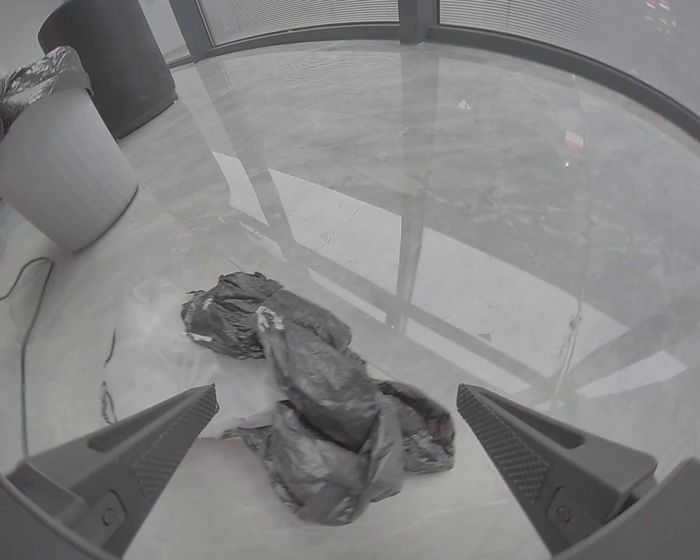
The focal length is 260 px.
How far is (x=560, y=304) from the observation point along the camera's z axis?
169mm

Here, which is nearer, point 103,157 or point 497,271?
point 497,271

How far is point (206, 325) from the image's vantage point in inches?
4.06

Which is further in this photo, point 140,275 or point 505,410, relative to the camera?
point 140,275

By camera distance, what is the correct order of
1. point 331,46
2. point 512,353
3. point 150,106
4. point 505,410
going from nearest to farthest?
point 505,410, point 512,353, point 150,106, point 331,46

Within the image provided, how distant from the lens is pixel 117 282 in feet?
0.761

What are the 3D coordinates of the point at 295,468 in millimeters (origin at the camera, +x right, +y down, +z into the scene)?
(-18, 68, 79)

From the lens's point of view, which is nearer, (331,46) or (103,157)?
(103,157)

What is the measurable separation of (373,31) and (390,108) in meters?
0.707

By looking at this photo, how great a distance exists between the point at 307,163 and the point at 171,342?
257 mm

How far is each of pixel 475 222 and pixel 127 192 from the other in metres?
0.483

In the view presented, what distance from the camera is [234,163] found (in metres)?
0.321

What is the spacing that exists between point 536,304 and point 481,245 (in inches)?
2.57

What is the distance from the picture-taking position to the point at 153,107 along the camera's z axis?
54.8 centimetres

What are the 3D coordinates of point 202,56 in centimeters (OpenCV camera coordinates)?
(-96.1, -146.7, 116.7)

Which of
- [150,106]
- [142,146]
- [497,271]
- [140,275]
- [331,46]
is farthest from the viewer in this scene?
[331,46]

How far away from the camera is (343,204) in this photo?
0.813ft

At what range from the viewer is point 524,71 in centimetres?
44.8

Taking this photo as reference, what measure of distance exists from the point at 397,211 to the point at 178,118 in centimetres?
65.3

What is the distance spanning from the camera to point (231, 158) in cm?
33.2

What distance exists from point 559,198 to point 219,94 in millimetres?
783

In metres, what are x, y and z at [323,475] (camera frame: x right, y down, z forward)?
(-0.009, 0.071, 0.080)

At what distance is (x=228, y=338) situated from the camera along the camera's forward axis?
0.103 m
